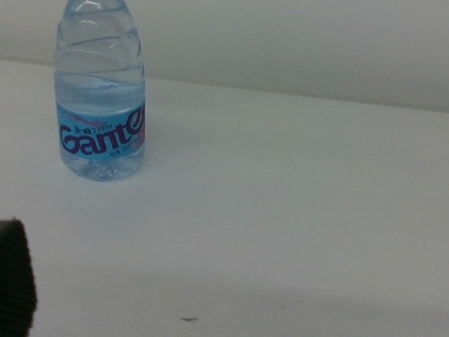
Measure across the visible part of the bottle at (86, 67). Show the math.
Actual span ≈ 6.1 cm
Edge pixels: (55, 67), (143, 67)
Span in the image = 143 − 55 = 88 px
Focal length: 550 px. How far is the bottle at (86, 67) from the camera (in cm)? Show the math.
Depth = focal length × actual span ÷ span in the image = 550 × 6.1 ÷ 88 = 38.1 cm
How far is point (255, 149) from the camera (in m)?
0.503
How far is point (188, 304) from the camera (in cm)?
33.7
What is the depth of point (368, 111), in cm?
59.5
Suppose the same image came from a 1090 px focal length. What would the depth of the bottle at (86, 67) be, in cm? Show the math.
Depth = focal length × actual span ÷ span in the image = 1090 × 6.1 ÷ 88 = 75.6 cm
